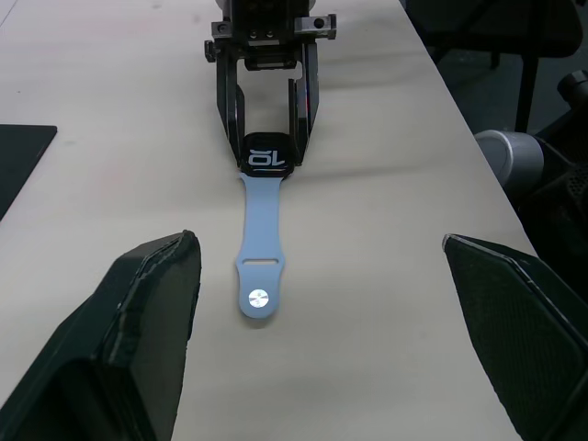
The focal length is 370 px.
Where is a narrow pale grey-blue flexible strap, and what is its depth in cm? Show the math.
Position in the image: (260, 248)
Edge pixels: (242, 245), (280, 247)
Size in pixels = √((280 − 242)² + (247 − 245)²) = 38 px
True size ≈ 2.2 cm
Depth = focal length × true size ÷ size in pixels = 370 × 2.2 ÷ 38 = 21.4 cm
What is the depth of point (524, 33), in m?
0.912
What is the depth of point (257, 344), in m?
0.171
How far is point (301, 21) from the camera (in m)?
0.226
